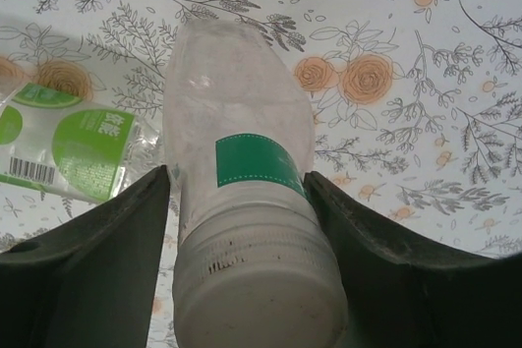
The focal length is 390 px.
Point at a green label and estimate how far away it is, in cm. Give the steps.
Location: (248, 156)
Endpoints: (216, 158), (295, 166)
Span in the image = √((295 − 216)² + (166 − 158)²) = 79 px
Real span ≈ 2.6 cm
Distance from the camera = focal length × real span / span in the image = 390 × 2.6 / 79 = 12.8 cm
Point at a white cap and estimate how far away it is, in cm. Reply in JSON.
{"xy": [259, 293], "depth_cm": 8.5}
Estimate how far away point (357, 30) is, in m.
0.264
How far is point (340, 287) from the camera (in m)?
0.093
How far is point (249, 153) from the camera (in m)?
0.126
